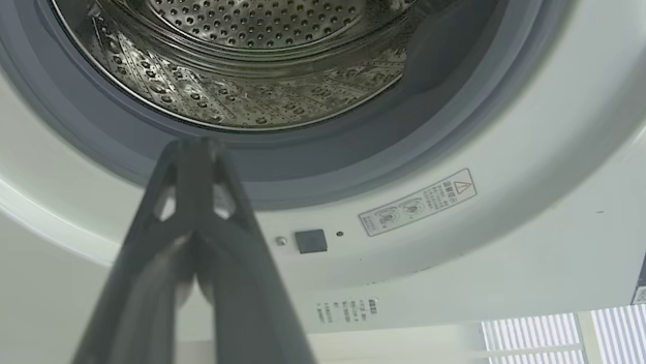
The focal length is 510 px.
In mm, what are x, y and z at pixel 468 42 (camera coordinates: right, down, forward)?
(88, -86, 335)

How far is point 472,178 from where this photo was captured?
1.243 ft

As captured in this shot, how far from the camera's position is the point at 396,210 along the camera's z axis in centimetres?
39.8

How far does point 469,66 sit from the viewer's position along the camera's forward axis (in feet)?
1.077

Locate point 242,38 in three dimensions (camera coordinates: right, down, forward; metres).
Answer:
(-0.113, -0.204, 0.712)

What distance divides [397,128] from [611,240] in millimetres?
161

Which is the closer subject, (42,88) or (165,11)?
(42,88)

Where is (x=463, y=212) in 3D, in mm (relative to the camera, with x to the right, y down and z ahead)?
(96, 20, 397)

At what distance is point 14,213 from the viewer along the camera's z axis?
0.360m

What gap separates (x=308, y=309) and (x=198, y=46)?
0.430 metres

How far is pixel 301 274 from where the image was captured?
0.428 metres

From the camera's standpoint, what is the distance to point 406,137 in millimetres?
356

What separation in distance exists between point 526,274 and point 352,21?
0.427 metres

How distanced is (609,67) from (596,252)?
14.0 centimetres

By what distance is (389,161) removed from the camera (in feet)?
1.203

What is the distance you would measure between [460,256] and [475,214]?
33 millimetres

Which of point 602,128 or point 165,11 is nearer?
point 602,128

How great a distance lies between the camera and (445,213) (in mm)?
400

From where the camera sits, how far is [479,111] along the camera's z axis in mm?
343

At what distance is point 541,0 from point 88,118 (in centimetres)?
28.5
